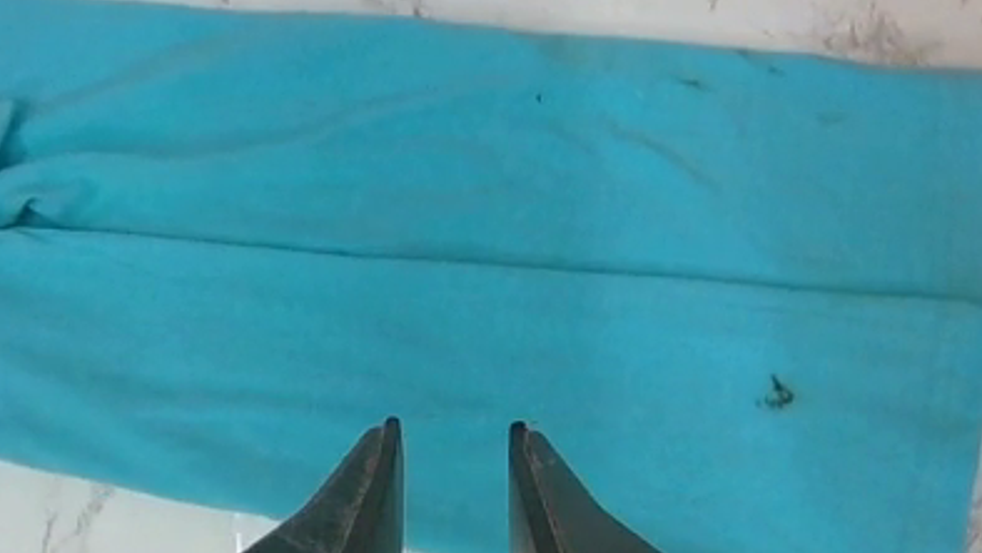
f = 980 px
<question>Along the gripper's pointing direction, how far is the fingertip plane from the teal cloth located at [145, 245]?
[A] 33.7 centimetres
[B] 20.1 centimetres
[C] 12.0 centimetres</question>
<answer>B</answer>
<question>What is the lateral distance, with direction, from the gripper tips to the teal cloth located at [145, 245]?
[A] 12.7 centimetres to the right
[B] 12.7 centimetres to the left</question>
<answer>B</answer>
